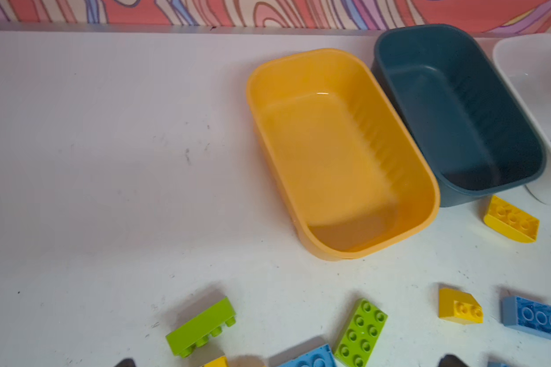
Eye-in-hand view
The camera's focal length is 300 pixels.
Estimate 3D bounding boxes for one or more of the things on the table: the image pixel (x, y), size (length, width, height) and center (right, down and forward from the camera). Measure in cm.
- yellow toy brick: [455, 306]; [3.4, 3.3, 3.2]; [20.3, 12.9, 31.7] cm
- yellow plastic bin: [352, 182]; [24.1, 17.0, 6.3]; [6.9, -3.4, 37.1] cm

